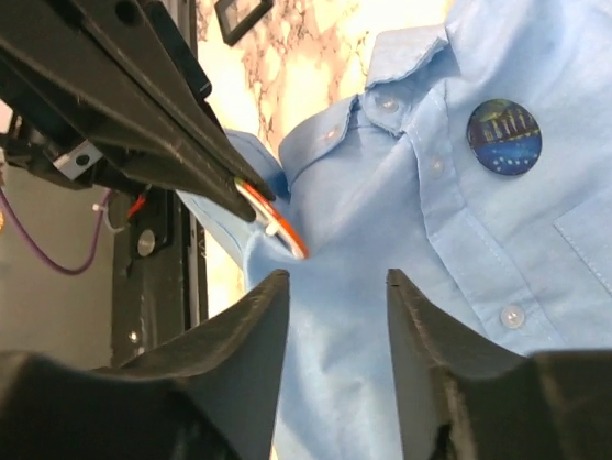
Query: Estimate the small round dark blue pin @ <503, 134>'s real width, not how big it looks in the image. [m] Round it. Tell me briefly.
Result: Maybe 0.04m.
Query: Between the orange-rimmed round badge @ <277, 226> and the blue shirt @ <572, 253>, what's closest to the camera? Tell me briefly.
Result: Should be the orange-rimmed round badge.
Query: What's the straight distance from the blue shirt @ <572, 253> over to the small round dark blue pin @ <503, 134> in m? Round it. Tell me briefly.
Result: About 0.08m, straight-line.
